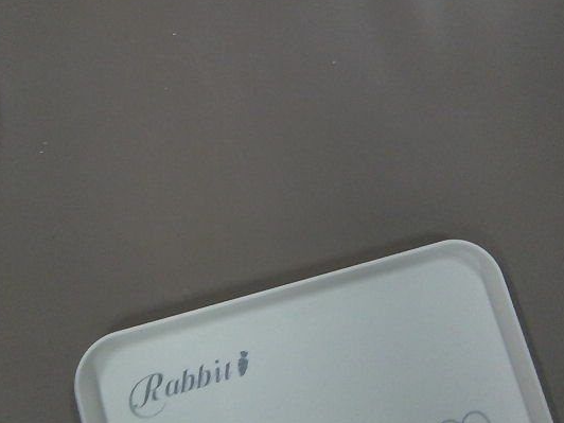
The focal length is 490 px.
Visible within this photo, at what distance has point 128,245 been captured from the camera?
13.84 inches

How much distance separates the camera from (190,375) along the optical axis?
341 millimetres

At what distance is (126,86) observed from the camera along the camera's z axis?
36.8 cm

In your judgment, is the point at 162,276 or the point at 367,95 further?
the point at 367,95

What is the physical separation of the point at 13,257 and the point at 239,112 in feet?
0.633

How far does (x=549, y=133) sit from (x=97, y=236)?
1.148 feet

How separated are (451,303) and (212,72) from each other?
0.806ft

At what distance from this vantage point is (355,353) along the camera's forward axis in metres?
0.350

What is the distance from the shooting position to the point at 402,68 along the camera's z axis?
38.5 cm

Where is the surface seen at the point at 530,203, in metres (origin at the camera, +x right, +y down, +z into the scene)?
(0.187, -0.006, 0.377)

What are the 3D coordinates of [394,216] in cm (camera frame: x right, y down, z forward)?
(8.3, 0.4, 36.8)

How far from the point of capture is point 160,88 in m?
0.369

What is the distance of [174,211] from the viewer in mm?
357

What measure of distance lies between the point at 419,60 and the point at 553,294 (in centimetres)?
20.1

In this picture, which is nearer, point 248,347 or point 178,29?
point 248,347

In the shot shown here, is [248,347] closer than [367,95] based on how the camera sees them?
Yes

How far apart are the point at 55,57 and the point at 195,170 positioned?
0.451 feet

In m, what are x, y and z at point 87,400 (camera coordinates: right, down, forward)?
(-0.131, 0.127, 0.328)

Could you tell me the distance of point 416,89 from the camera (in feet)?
1.257

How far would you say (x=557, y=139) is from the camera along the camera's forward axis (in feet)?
1.264

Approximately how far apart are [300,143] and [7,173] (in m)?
0.215
